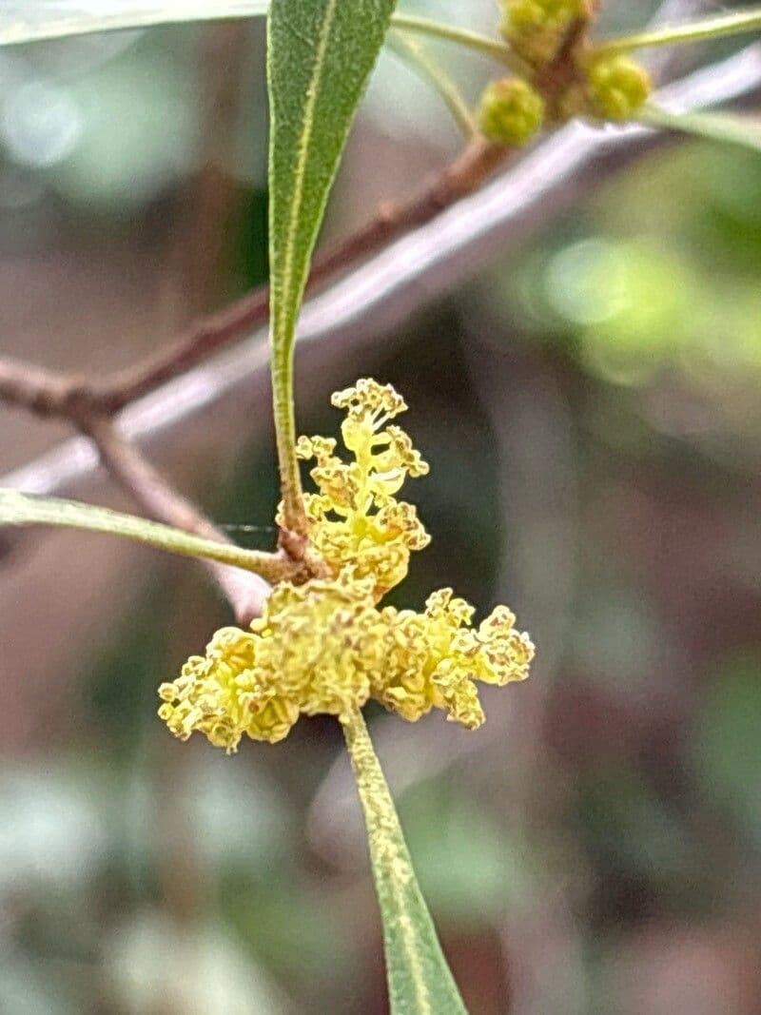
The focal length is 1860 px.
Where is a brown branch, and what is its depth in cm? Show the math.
Pixel: (321, 273)
Endpoints: (99, 404), (506, 151)
Size in the image = √((506 − 99)² + (404 − 151)²) = 479 px
Actual size ≈ 2.3 cm
Distance = focal length × actual size ÷ size in the image = 1860 × 2.3 ÷ 479 = 8.9 cm
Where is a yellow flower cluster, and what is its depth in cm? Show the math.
Pixel: (347, 615)
Endpoints: (228, 752), (426, 466)
Size in the image = √((426 − 228)² + (752 − 466)²) = 348 px
Actual size ≈ 1.1 cm
Distance = focal length × actual size ÷ size in the image = 1860 × 1.1 ÷ 348 = 5.9 cm
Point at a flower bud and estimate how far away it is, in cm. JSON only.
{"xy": [511, 111], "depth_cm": 7.6}
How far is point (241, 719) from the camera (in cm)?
6.0
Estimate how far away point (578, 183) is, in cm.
11.0
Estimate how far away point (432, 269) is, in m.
0.113
